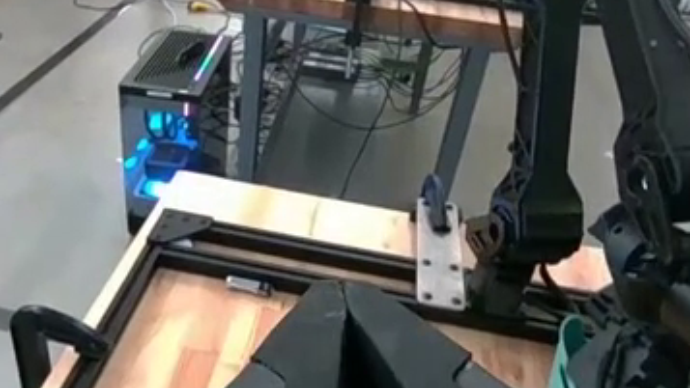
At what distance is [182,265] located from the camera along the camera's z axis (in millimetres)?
670

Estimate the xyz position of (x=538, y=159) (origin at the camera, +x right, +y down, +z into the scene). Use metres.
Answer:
(0.173, -0.031, 0.582)

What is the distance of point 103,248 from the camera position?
1.92 m

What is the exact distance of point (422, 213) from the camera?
78.8 cm

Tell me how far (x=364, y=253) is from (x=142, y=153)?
1346mm

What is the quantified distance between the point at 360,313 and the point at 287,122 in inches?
96.66

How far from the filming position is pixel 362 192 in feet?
7.23

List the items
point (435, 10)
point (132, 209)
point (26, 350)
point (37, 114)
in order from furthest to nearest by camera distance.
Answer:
1. point (37, 114)
2. point (132, 209)
3. point (435, 10)
4. point (26, 350)

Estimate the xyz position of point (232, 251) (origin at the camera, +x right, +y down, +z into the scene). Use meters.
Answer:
(-0.126, 0.065, 0.691)

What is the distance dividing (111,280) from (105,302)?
1.28 inches

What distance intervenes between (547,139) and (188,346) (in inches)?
15.16

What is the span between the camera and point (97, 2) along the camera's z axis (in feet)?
11.80

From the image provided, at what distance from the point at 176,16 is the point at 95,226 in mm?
1931

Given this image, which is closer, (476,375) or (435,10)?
(476,375)

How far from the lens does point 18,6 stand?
133.15 inches

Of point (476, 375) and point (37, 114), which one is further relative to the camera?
point (37, 114)

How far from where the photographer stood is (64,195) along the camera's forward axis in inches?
82.67

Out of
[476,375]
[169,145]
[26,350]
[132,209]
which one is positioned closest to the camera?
[476,375]

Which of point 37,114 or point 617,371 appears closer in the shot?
point 617,371

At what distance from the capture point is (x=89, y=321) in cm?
57.3

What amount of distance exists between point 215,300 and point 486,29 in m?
1.11

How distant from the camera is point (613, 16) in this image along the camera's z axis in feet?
1.60

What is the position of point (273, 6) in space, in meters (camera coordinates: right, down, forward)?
(-0.179, -0.463, 1.543)
